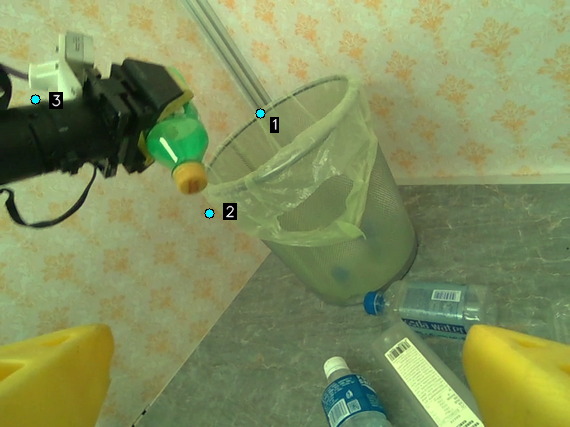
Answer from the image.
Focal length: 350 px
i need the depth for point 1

It's about 607 millimetres away.

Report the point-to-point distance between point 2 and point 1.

roughly 280 millimetres

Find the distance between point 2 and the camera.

About 783 millimetres from the camera.

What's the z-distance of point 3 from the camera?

Looks like 544 millimetres.

